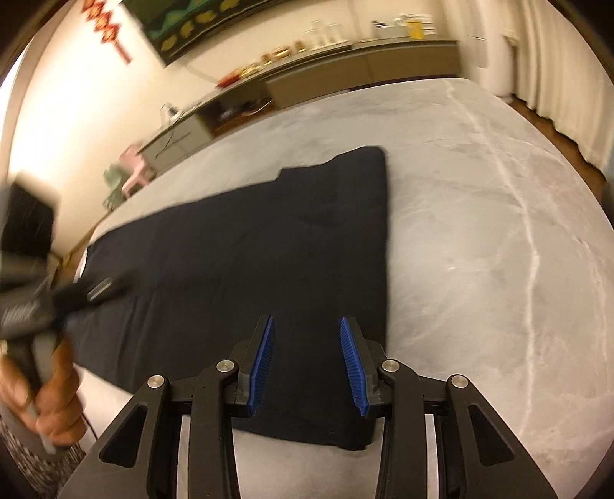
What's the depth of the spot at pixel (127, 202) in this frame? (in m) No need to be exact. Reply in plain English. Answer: From where the picture was taken, the spot at pixel (127, 202) is about 0.60 m away.
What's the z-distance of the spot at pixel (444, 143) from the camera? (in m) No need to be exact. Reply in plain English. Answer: Along the camera's viewing axis, the spot at pixel (444, 143) is 0.25 m out.
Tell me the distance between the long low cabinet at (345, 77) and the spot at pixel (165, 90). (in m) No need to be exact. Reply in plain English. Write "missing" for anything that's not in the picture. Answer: The segment joining the long low cabinet at (345, 77) and the spot at pixel (165, 90) has a length of 1.42 m.
